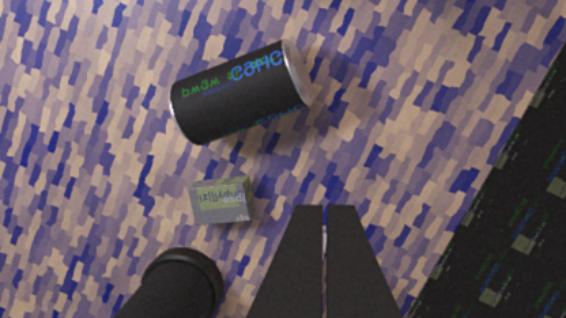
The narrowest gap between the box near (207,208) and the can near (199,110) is 4.7 centimeters.
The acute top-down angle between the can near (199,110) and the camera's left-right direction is 22 degrees.
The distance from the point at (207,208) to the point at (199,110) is 11.9 centimeters.
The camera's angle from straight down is 20 degrees.
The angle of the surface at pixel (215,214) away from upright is 90 degrees.
